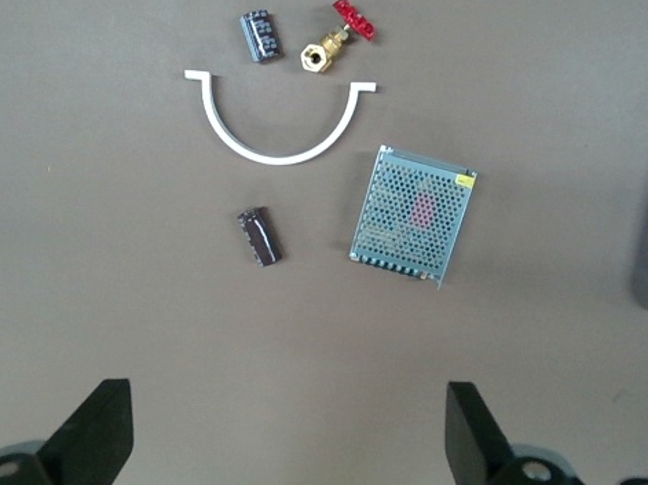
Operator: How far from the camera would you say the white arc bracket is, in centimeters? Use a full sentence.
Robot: The camera is separated from the white arc bracket by 55.0 centimeters.
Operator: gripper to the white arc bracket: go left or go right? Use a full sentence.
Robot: From the hand's current position, the white arc bracket is to the left.
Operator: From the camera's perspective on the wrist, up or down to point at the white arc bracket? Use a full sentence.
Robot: To face the white arc bracket head-on, the arm should shift in its camera frame up.
